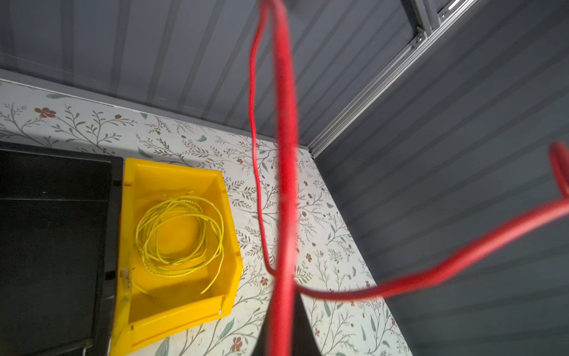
**Question:** If I'm looking through this camera, how far away is point (237, 155)?
**Answer:** 47.3 centimeters

**Question:** Report the depth value at point (213, 106).
**Answer:** 47.9 centimeters

**Question:** i need the depth for point (212, 262)
**Answer:** 27.5 centimeters

**Question:** How far does point (213, 106) sit from point (82, 111)?
**Answer:** 23.0 centimeters

**Question:** What is the direct line distance between point (335, 325) and point (212, 262)?
**Answer:** 27.3 centimeters

